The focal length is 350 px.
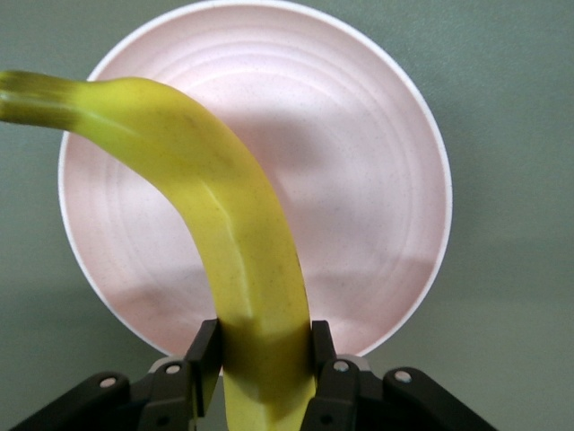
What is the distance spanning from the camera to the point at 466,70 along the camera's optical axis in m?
0.164

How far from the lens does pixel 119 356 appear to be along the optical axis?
234 mm

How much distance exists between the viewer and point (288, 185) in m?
0.181

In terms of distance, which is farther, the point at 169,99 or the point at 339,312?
the point at 339,312

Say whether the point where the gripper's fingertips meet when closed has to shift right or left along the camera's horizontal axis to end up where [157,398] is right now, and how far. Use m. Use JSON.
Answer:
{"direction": "left", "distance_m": 0.028}

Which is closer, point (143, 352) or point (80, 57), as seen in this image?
point (80, 57)

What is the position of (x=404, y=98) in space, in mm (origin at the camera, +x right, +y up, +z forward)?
(52, 53, 155)

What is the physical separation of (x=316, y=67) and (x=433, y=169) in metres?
0.072

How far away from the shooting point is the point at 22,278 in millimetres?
223

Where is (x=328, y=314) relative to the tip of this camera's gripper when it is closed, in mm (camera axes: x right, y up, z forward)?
(33, 5, 31)

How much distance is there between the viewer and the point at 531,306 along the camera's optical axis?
19.6 cm

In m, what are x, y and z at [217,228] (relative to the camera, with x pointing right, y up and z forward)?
(-0.027, -0.004, 0.131)

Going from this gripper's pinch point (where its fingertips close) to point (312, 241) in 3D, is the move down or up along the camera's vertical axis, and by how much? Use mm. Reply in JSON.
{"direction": "up", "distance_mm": 46}

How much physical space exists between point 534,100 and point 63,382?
1.112 feet

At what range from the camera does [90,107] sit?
0.116 metres

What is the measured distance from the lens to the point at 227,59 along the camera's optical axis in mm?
164

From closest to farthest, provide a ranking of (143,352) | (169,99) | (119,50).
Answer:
1. (169,99)
2. (119,50)
3. (143,352)

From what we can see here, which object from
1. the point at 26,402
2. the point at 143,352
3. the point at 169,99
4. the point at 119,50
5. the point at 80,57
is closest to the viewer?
the point at 169,99

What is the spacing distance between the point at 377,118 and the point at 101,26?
14.5 centimetres

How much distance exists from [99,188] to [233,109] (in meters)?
0.084

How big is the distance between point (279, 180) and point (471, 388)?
177 millimetres

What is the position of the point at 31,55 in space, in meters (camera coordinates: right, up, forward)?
(-0.135, 0.085, 0.181)

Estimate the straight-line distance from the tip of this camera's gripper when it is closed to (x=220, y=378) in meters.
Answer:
0.080

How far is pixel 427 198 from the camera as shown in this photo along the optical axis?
0.168 meters

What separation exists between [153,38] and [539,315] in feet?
0.821

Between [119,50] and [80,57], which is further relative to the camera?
[80,57]

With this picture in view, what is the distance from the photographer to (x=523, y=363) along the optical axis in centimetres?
20.7
